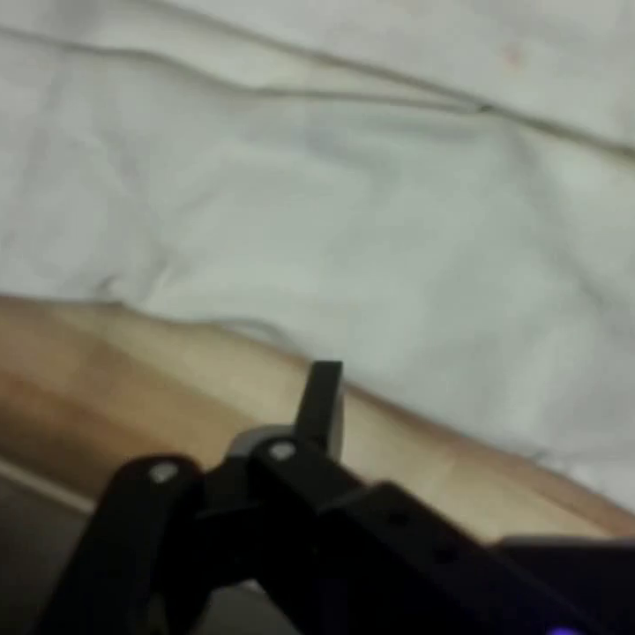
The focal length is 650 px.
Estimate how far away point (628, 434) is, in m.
0.23
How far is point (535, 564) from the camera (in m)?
0.09
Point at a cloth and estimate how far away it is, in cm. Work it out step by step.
Location: (197, 177)
Edges: (395, 401), (494, 110)
Apparent size = sqrt((494 - 395)^2 + (401 - 110)^2) = 307 px
Physical size ≈ 10.9 cm
Distance = focal length * physical size / apparent size = 650 * 10.9 / 307 = 23.1 cm
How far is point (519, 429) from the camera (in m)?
0.24
